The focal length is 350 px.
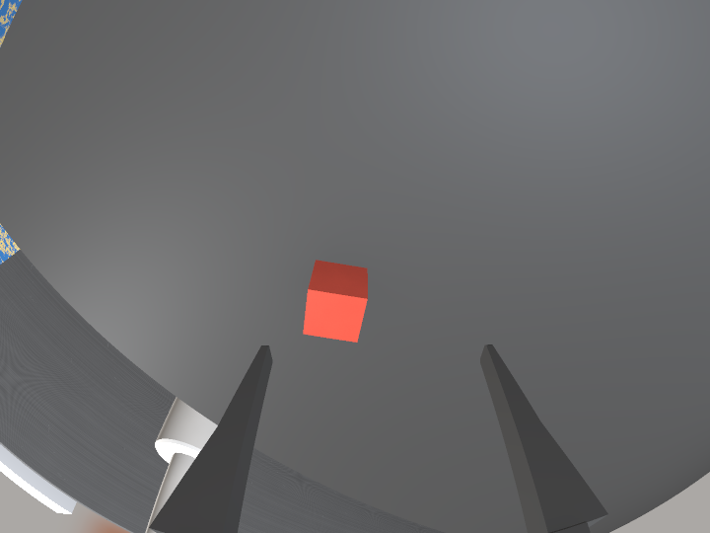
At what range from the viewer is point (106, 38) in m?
0.136

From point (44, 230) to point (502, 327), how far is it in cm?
37.2

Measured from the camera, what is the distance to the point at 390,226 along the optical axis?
0.646 ft

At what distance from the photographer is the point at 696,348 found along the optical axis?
0.830ft

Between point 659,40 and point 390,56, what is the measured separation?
179 millimetres

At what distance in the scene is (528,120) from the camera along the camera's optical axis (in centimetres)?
16.1

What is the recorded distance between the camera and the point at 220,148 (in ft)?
0.575

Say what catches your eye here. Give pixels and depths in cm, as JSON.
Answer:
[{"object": "block", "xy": [335, 301], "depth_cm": 18.5}]

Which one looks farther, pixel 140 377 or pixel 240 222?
pixel 140 377

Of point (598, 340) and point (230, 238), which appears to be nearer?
point (230, 238)

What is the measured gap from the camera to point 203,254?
21.0 centimetres

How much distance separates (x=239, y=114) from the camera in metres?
0.165

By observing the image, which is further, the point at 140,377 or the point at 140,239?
the point at 140,377

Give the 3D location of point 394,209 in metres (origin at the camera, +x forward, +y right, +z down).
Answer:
(0.191, 0.022, -0.032)

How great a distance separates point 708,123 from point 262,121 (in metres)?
0.311

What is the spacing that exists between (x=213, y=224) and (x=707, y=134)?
14.13 inches

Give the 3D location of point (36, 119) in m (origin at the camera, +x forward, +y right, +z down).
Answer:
(0.157, -0.230, -0.106)

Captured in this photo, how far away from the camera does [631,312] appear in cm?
22.5
